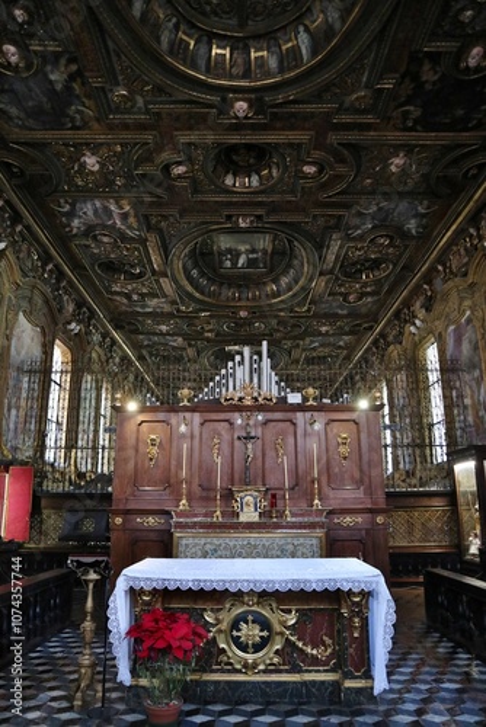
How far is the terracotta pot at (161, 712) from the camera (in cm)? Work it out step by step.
Edge pixels: (144, 708), (181, 708)
Actual size ≈ 28.0 cm
Apparent size = 181 − 144 = 37 px
Focal length ≈ 520 px
Depth = focal length × actual size / apparent size = 520 × 28.0 / 37 = 393.5 cm
